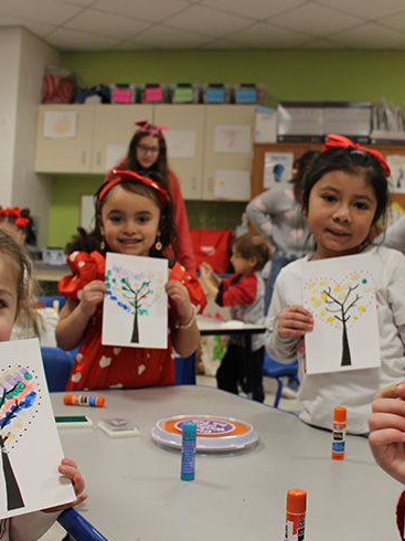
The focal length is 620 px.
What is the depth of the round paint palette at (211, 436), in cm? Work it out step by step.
Edges: (150, 433), (258, 433)
True size ≈ 21.1 cm
Size in pixels = 258 - 150 = 108 px
Distance from the camera = focal length × true size / size in pixels = 620 × 21.1 / 108 = 121.1 cm
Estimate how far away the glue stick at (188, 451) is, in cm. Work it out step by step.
Edges: (189, 421), (188, 481)
True size ≈ 9.8 cm
Size in pixels = √((189 - 188)² + (481 - 421)²) = 60 px
Distance from the camera = focal length × true size / size in pixels = 620 × 9.8 / 60 = 101.3 cm
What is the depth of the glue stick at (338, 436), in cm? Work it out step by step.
Edges: (340, 406), (337, 460)
True size ≈ 10.2 cm
Size in pixels = √((340 - 337)² + (460 - 406)²) = 54 px
Distance from the camera = focal length × true size / size in pixels = 620 × 10.2 / 54 = 117.1 cm
